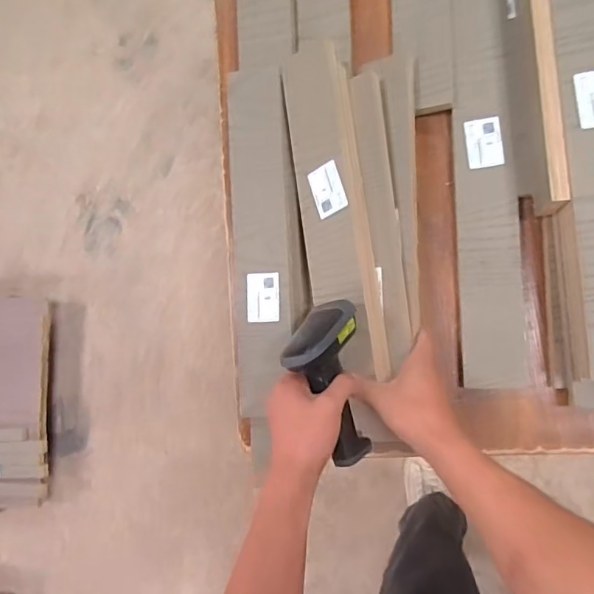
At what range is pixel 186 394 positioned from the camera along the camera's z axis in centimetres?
132.1

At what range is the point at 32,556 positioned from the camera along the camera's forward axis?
1369 mm

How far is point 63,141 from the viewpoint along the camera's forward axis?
1.388m

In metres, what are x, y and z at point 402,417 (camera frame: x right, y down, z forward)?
(0.105, 0.120, 0.506)

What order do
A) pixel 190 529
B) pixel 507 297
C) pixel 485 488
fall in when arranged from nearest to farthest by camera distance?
pixel 485 488
pixel 507 297
pixel 190 529

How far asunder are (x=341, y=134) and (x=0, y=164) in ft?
3.998

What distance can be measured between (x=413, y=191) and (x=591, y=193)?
18.6cm

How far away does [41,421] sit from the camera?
50.66 inches

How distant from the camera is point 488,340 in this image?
1.947ft

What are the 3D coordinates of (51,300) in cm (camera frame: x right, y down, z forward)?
(-65.4, 0.9, 135.1)

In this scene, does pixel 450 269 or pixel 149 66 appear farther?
pixel 149 66

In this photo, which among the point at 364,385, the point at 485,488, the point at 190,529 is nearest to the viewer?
the point at 485,488

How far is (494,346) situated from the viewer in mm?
591

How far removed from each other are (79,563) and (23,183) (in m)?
1.048

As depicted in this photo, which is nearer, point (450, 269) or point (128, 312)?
point (450, 269)

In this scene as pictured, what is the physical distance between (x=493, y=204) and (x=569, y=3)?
21.9cm

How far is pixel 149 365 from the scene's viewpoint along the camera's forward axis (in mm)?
1325

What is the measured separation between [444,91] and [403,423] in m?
0.404

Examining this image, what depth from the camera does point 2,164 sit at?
1.419 m

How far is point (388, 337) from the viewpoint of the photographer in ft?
1.928

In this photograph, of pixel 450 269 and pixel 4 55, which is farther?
pixel 4 55

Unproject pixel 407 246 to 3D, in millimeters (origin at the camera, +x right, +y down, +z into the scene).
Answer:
(133, -60, 605)

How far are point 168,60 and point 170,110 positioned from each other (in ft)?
0.454
